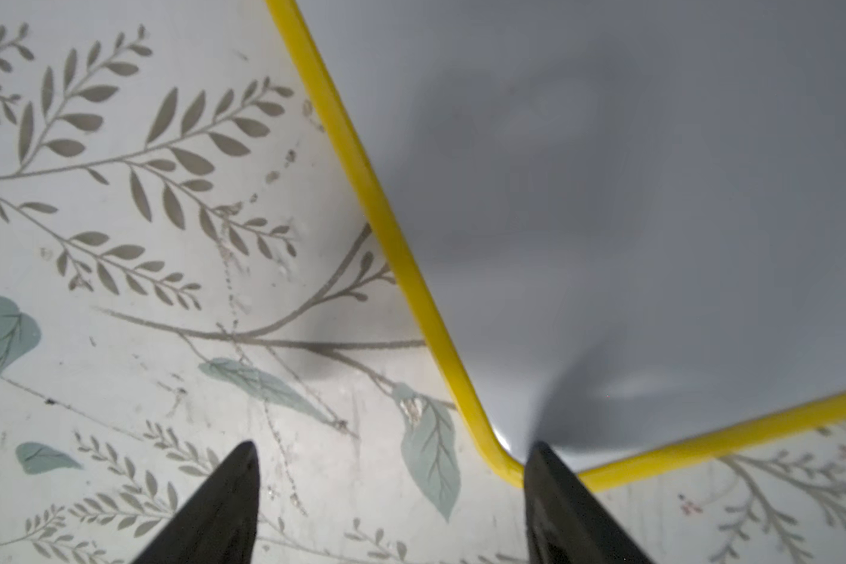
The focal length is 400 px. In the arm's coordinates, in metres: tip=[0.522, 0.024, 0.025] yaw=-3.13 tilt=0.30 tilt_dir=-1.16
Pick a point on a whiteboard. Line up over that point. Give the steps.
Whiteboard: pixel (662, 88)
Spot straight below the gripper: (403, 434)
Error right in the image ≈ 0.052 m
Error up in the image ≈ 0.080 m
Image right, in the arm's axes = (cos(yaw), sin(yaw)) = (cos(-3.13), sin(-3.13)) = (-1.000, -0.012)
Image up, in the arm's axes = (-sin(yaw), cos(yaw)) = (0.012, -1.000)
Move = error right × image right + error up × image up = 0.052 × (-1.000, -0.012) + 0.080 × (0.012, -1.000) = (-0.051, -0.081) m
Target = tip + move = (0.522, 0.024) + (-0.051, -0.081) = (0.471, -0.057) m
Distance to move = √((-0.051)² + (-0.081)²) = 0.096 m
Already lined up (within 0.02 m)? 0.096 ≥ 0.02, so no
